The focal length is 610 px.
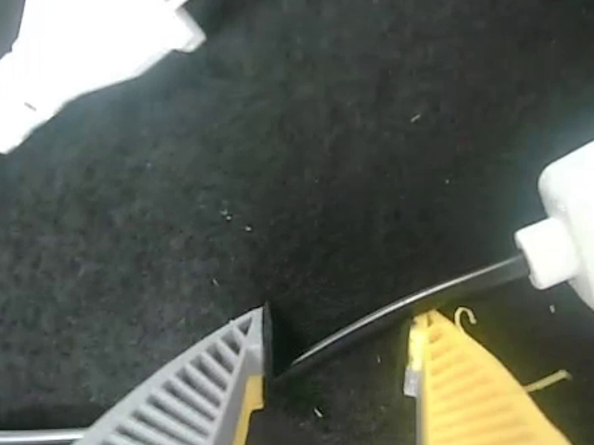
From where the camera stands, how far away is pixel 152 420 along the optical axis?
0.089 m

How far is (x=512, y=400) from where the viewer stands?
0.345 ft

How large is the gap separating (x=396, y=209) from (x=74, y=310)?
6.3 cm

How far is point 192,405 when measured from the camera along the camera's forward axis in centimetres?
9.4

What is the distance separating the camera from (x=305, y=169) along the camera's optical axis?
108 millimetres

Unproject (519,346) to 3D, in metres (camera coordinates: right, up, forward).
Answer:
(0.044, -0.024, 0.117)

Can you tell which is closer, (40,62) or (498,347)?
(40,62)

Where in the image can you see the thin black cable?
(385,319)

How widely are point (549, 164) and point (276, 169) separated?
0.159 ft

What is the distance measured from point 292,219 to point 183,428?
0.135 feet

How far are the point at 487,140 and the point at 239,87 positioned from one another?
0.145 feet

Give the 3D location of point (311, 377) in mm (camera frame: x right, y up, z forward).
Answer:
(3, -31, 120)

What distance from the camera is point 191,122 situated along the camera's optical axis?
0.349 ft

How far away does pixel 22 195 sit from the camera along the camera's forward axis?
110 mm

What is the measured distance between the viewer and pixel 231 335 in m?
0.112

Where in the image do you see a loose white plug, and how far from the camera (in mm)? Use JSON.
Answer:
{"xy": [77, 16], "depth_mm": 92}

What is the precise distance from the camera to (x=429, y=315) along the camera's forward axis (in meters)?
0.113
